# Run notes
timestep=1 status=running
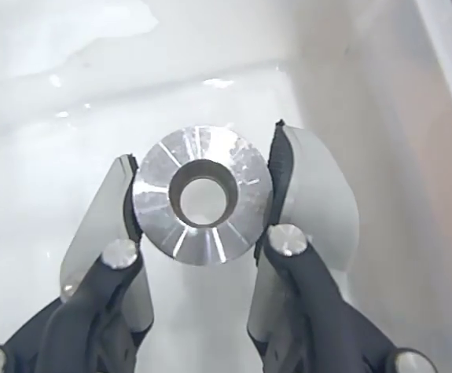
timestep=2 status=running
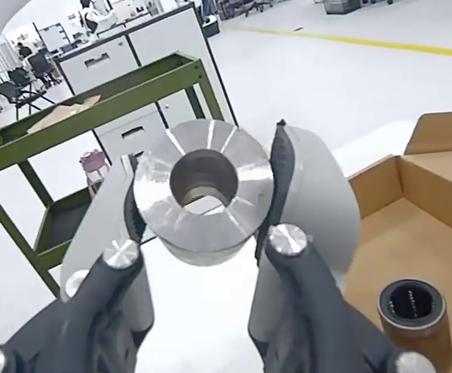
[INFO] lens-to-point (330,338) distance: 2.8 in
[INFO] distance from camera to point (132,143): 77.0 in
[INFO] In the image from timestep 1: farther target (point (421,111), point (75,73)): point (75,73)
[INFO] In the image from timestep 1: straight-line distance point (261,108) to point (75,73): 3.4 in
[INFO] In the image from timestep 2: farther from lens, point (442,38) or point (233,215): point (442,38)
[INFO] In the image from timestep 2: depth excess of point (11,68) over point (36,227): 116.8 in
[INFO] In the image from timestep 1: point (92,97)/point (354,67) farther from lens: point (92,97)
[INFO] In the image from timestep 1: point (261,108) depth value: 7.2 in
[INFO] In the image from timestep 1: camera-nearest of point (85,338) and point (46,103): point (85,338)
